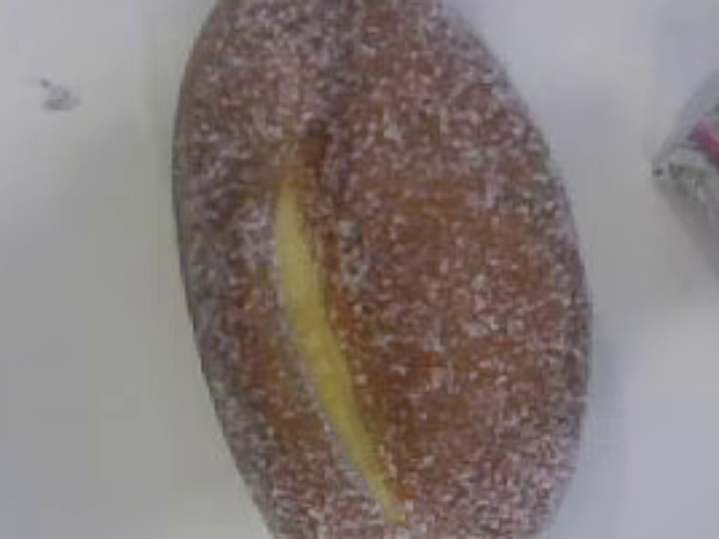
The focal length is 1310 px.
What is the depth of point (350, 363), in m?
0.191
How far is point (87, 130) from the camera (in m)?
0.232
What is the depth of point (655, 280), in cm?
26.5
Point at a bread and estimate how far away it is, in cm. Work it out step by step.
Position in the image: (379, 261)
Edges: (195, 325), (575, 240)
Apparent size = sqrt((575 - 195)^2 + (325 - 240)^2) = 389 px
Physical size ≈ 5.8 cm
Distance from the camera = focal length * physical size / apparent size = 1310 * 5.8 / 389 = 19.5 cm
